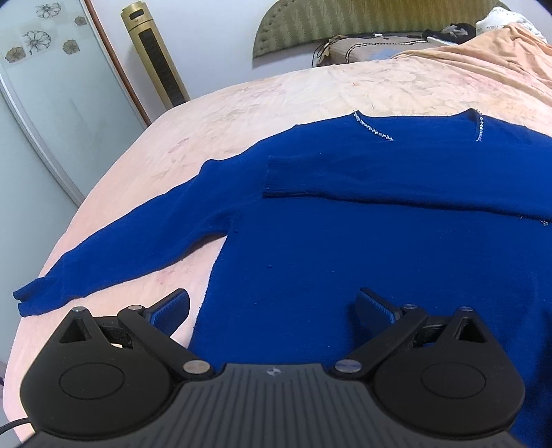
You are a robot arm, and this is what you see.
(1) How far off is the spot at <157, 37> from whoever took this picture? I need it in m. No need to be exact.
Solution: 0.87
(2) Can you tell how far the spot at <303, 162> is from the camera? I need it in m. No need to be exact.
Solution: 0.27
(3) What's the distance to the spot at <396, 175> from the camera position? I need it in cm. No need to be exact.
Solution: 23
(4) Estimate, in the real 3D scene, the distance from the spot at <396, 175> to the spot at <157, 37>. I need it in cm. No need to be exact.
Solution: 124
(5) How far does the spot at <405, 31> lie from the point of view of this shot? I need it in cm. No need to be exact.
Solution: 101
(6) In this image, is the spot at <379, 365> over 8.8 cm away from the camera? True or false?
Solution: False
